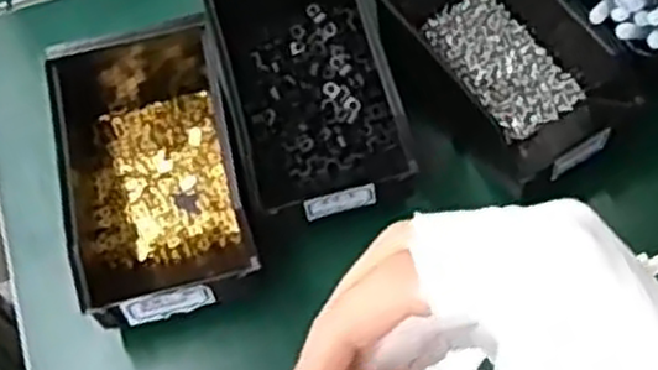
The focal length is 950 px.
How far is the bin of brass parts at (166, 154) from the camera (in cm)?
59.1
